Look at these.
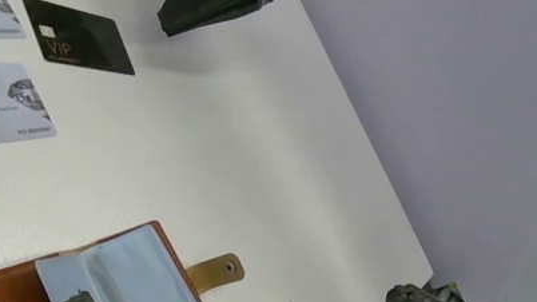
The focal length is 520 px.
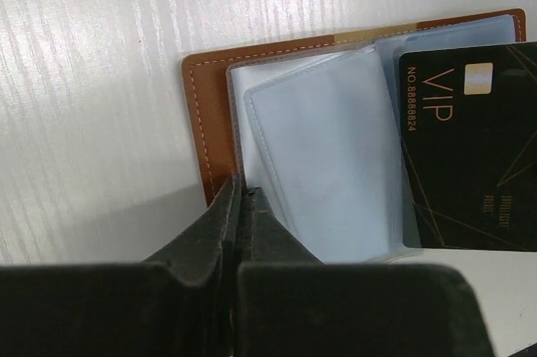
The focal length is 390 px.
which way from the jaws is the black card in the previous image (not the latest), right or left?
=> Left
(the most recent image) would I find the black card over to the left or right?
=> Right
